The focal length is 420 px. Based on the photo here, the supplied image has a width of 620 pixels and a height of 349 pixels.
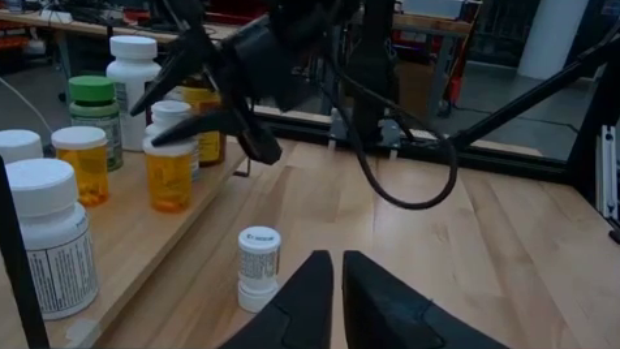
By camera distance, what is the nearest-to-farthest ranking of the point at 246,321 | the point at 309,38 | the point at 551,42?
the point at 246,321, the point at 309,38, the point at 551,42

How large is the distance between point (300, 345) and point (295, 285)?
0.89 inches

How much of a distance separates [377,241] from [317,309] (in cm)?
42.4

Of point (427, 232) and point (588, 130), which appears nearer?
point (427, 232)

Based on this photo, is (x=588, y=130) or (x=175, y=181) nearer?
(x=175, y=181)

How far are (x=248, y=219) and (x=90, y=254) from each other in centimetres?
23.1

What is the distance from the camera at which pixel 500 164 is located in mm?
730

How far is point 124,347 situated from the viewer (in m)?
0.303

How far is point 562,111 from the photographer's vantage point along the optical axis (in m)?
3.840

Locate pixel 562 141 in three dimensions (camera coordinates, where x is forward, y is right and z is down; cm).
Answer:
(310.1, 183.8, -23.9)

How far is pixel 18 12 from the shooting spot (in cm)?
234.8

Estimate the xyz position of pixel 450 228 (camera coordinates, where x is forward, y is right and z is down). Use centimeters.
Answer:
(53.1, 17.7, 6.9)

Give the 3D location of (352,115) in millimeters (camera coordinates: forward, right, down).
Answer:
(723, 71, -99)

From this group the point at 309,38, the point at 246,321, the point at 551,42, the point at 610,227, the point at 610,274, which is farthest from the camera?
the point at 551,42

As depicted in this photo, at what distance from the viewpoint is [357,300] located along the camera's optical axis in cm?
8.6

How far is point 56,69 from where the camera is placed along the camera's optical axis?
13.284 feet

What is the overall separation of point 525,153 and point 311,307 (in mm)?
829

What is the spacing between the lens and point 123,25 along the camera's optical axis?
92.52 inches

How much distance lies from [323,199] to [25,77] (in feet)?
13.773

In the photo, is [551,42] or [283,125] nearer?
[283,125]

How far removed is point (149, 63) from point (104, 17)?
2.257 metres

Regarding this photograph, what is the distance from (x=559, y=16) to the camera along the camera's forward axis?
176.21 inches

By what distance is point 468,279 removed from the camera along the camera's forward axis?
43.4 cm
